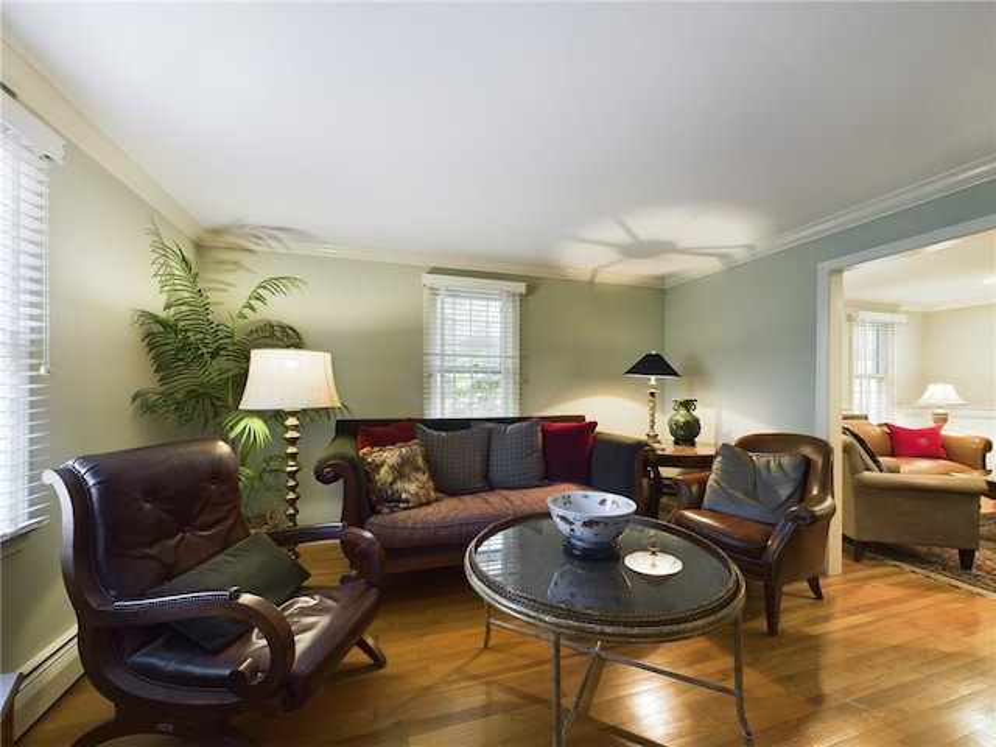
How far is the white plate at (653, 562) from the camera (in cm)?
149.1
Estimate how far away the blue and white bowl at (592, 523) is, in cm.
151.7
